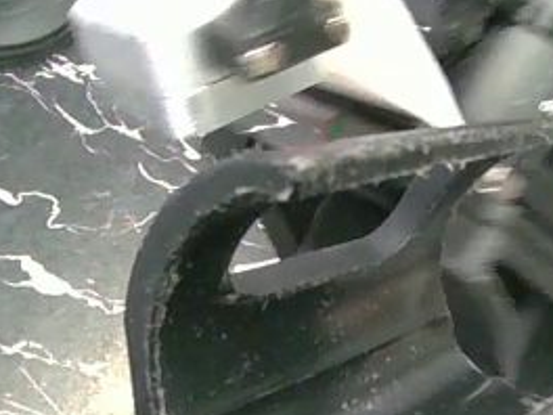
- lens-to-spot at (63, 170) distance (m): 0.461
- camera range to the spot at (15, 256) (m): 0.431
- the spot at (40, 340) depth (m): 0.411
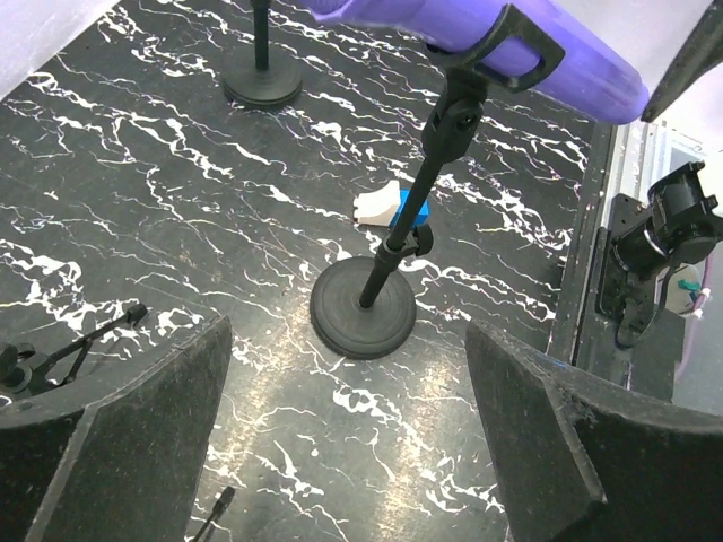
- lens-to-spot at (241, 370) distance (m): 0.434
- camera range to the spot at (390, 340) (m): 0.464
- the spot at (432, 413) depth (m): 0.449
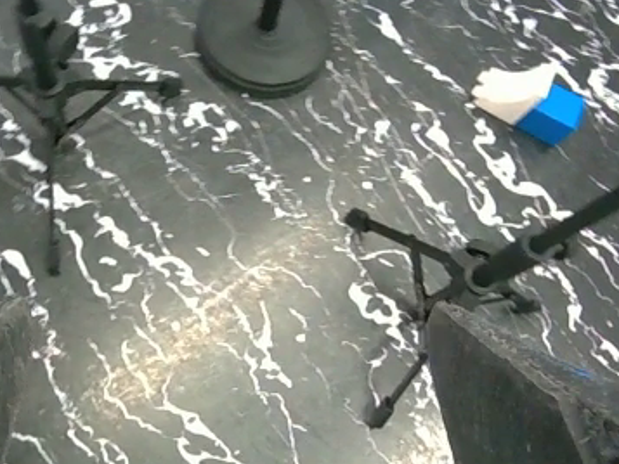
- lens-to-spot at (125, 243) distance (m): 0.489
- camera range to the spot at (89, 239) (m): 0.484
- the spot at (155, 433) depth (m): 0.450
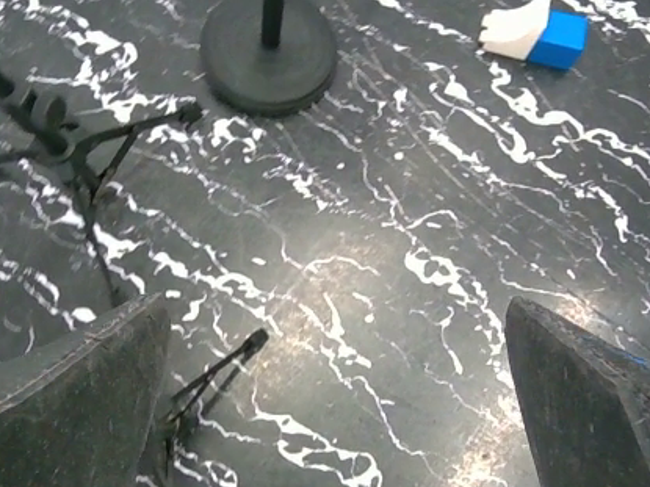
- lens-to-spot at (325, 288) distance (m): 0.473
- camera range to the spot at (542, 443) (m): 0.123
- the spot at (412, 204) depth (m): 0.493
